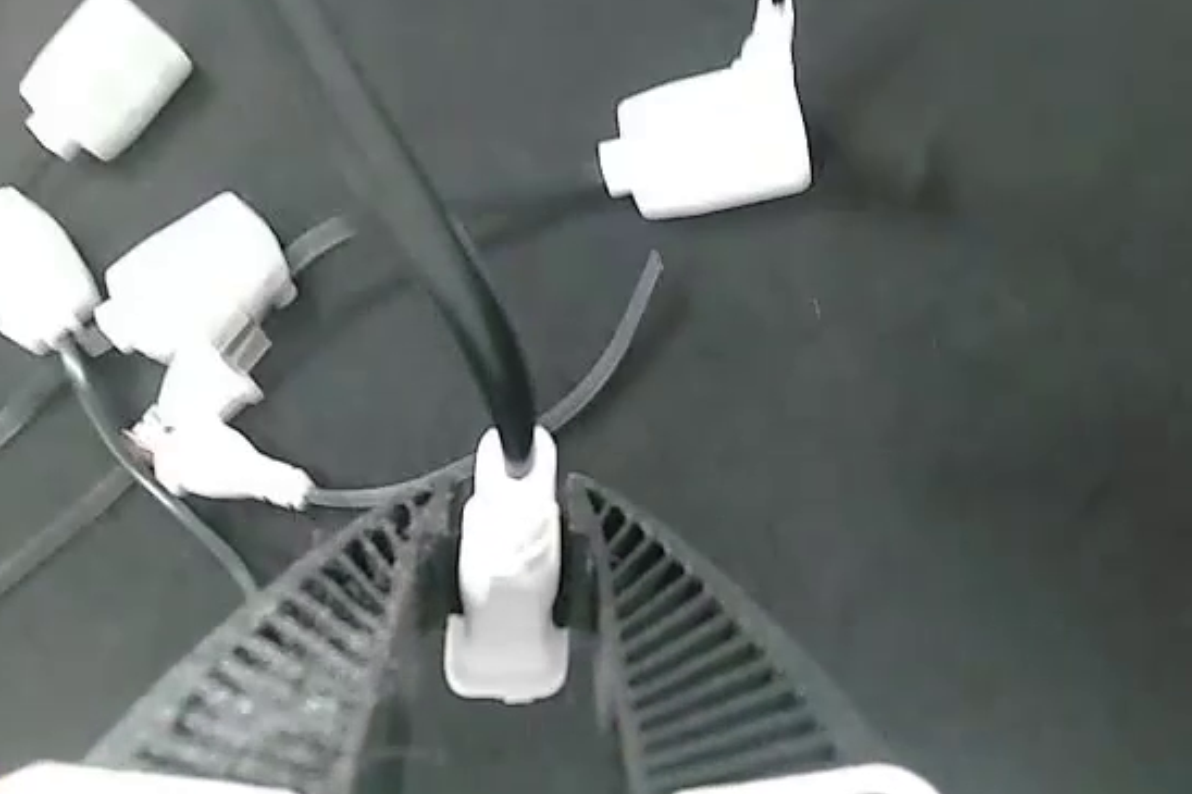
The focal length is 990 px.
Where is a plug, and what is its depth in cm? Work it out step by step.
Position in the image: (507, 610)
Opposite edges: (457, 564), (560, 564)
Apparent size = 560 - 457 = 103 px
True size ~ 1.2 cm
Distance from the camera = focal length * true size / apparent size = 990 * 1.2 / 103 = 11.5 cm
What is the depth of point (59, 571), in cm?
28.5
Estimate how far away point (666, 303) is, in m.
0.257
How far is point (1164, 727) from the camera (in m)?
0.200
